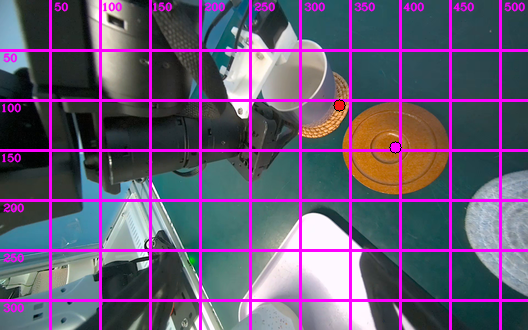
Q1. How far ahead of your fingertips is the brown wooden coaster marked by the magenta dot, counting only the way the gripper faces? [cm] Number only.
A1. 14.8

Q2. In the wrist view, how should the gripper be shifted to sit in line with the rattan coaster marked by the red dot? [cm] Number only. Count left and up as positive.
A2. -11.6, 2.1

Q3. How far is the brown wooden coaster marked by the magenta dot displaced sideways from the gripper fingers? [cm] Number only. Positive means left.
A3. -16.6

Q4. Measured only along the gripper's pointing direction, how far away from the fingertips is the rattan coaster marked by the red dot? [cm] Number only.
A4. 21.7

